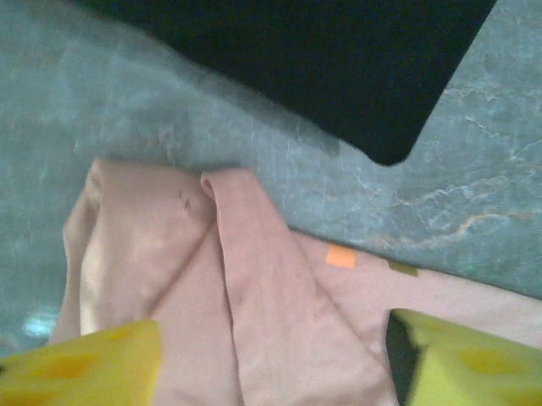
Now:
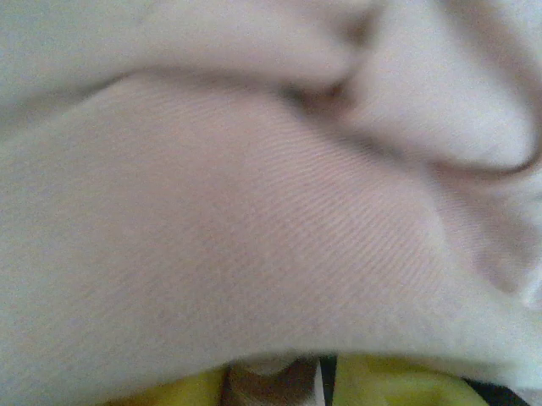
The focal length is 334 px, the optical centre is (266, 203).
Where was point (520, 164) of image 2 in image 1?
out of view
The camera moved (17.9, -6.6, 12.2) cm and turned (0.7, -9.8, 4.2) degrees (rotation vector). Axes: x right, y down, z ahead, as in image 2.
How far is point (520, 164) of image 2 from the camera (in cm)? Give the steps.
Same point in image 1: out of view, so can't triangulate
Depth by eye ~ 9.7 cm
